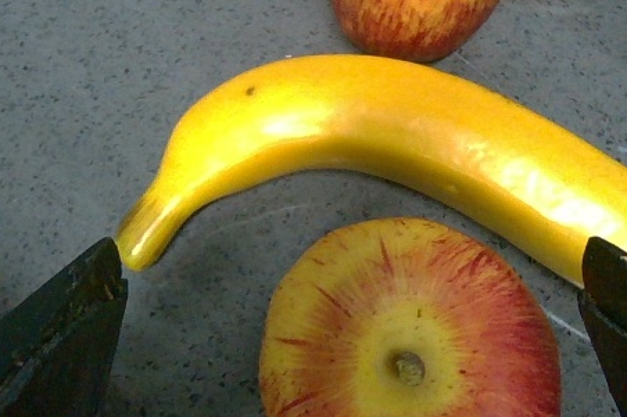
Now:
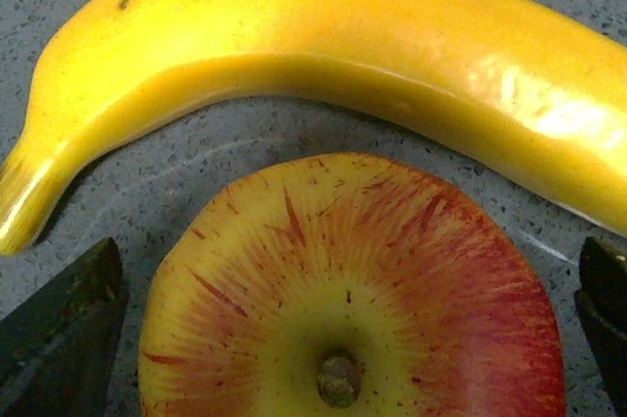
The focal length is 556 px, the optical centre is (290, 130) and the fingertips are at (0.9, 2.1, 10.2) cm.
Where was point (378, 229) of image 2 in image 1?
[442, 269]
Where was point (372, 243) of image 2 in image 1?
[437, 278]
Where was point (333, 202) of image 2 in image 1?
[413, 249]
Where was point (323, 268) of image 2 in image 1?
[404, 291]
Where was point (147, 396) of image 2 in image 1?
[277, 367]
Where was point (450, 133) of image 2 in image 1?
[484, 213]
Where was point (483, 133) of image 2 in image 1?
[510, 216]
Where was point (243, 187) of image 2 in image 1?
[348, 233]
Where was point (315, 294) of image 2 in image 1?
[397, 308]
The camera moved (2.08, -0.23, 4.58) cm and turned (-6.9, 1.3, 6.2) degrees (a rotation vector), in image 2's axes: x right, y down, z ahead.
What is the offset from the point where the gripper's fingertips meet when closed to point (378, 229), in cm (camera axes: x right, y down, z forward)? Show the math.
Match in image 1: (442, 269)
Lens distortion: small
Corrected for the turn = (442, 269) rotated by (6.9, -1.3, -6.2) degrees = (436, 183)
Shift in x = 436 - 378 = 58 px
Pixels from centre = 436 - 290 = 146 px
Depth = (focal length * move right - pixels from centre * move ahead) / shift = (556 * 2.08 - 146 * 4.58) / 58 = (1156.48 - 668.68) / 58 = 487.8 / 58 = 8.4 cm
Right of the camera = (x - centre x) * depth / focal length = (378 - 290) * 8.4 / 556 = 1.3 cm
Down from the camera = (y - centre y) * depth / focal length = (229 - 130) * 8.4 / 556 = 1.5 cm
Offset = (right, down, depth) - fingertips = (1.3, 1.5, 8.4) - (0.9, 2.1, 10.2) = (0.4, -0.6, -1.8) cm
Between the fingers? maybe
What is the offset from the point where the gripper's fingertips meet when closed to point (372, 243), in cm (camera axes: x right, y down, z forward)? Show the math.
Match in image 1: (437, 278)
Lens distortion: small
Corrected for the turn = (437, 278) rotated by (6.9, -1.3, -6.2) degrees = (432, 192)
Shift in x = 432 - 372 = 60 px
Pixels from centre = 432 - 290 = 142 px
Depth = (focal length * move right - pixels from centre * move ahead) / shift = (556 * 2.08 - 142 * 4.58) / 60 = (1156.48 - 650.36) / 60 = 506.12 / 60 = 8.4 cm
Right of the camera = (x - centre x) * depth / focal length = (372 - 290) * 8.4 / 556 = 1.2 cm
Down from the camera = (y - centre y) * depth / focal length = (243 - 130) * 8.4 / 556 = 1.7 cm
Offset = (right, down, depth) - fingertips = (1.2, 1.7, 8.4) - (0.9, 2.1, 10.2) = (0.3, -0.4, -1.8) cm
Between the fingers? maybe
